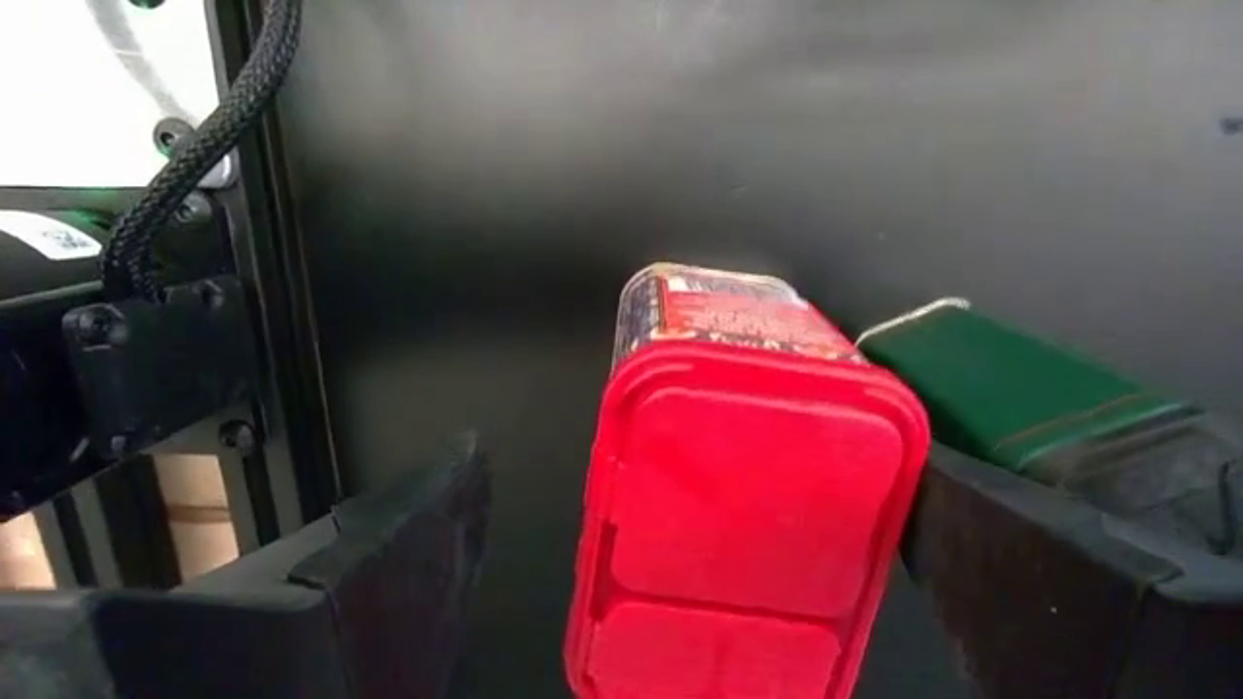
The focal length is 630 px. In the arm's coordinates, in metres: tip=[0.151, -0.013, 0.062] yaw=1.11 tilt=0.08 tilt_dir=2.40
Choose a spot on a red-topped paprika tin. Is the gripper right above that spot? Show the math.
Red-topped paprika tin: at (744, 509)
Where the gripper would land: (685, 465)
Offset right in the picture ≈ 0.006 m
Offset up in the picture ≈ 0.003 m
Picture right, in the arm's axes = (cos(yaw), sin(yaw)) = (cos(1.11), sin(1.11)) = (0.445, 0.896)
Picture up, in the arm's axes = (-sin(yaw), cos(yaw)) = (-0.896, 0.445)
Move = offset right × picture right + offset up × picture up = 0.006 × (0.445, 0.896) + 0.003 × (-0.896, 0.445) = (0.000, 0.007) m
Goal = tip + move = (0.151, -0.013) + (0.000, 0.007) = (0.151, -0.006) m
Distance to move = √(0.000² + 0.007²) = 0.007 m
Lined up (within 0.02 m)? 0.007 < 0.02, so yes
